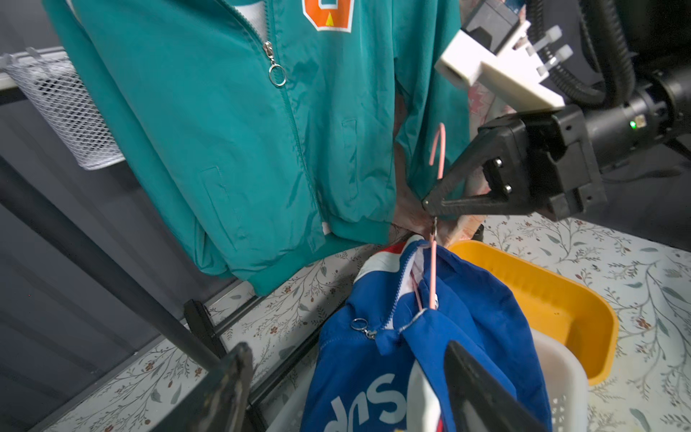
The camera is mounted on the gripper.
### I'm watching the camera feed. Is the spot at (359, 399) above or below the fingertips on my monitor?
below

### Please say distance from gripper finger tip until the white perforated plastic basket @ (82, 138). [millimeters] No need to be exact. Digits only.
373

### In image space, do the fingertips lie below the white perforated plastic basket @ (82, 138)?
yes

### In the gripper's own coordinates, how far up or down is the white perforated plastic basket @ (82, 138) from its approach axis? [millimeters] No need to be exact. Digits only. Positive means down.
-37

